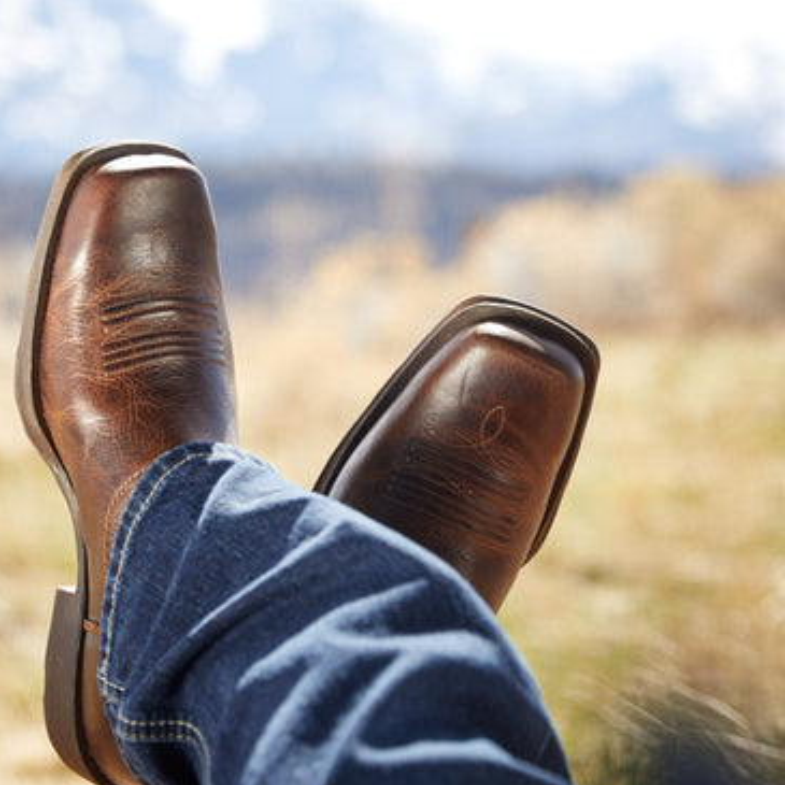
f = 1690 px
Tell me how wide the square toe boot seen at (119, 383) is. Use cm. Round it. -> roughly 11cm
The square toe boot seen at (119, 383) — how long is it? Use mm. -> roughly 328mm
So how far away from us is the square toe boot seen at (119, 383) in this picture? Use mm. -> roughly 856mm
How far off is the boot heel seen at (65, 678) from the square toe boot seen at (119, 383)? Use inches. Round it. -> roughly 6in
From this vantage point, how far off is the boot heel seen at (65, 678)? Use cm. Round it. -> roughly 81cm
